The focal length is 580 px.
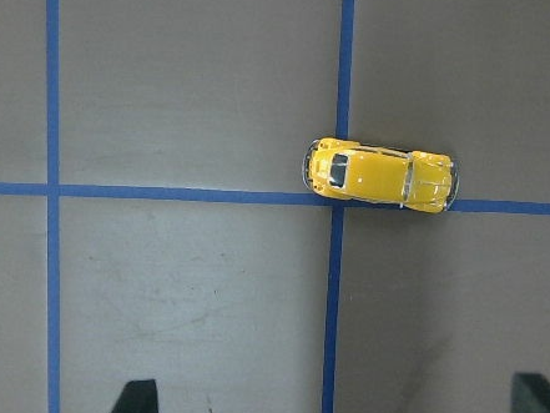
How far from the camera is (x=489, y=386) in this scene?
0.514 m

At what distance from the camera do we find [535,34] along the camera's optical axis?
46.5 cm

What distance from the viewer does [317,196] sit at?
488mm

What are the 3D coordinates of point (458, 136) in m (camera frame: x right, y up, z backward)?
(0.153, 0.058, -0.479)

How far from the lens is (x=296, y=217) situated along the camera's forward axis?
1.614 feet

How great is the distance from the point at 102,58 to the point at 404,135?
0.258 m

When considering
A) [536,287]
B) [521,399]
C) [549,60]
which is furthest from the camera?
[536,287]

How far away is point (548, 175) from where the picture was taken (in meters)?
0.483

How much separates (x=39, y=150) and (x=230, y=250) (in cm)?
18.0

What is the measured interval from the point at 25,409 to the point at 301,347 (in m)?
0.251

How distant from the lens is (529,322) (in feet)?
1.652

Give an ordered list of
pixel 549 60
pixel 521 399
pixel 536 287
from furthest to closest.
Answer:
pixel 536 287, pixel 549 60, pixel 521 399

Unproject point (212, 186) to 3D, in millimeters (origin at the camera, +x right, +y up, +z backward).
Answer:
(-53, 17, -489)

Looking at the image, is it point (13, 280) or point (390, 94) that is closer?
point (390, 94)

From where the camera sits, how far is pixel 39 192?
493mm

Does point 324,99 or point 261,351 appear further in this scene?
point 261,351

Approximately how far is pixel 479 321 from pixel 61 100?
402 millimetres

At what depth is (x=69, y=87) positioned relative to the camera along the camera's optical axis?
47.9cm

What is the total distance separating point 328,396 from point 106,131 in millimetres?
299

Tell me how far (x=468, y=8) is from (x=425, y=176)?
0.472ft

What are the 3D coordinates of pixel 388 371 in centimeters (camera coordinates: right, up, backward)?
(10.0, -14.5, -51.3)

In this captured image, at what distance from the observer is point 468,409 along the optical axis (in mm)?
517

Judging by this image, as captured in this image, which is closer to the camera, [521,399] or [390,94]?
[521,399]
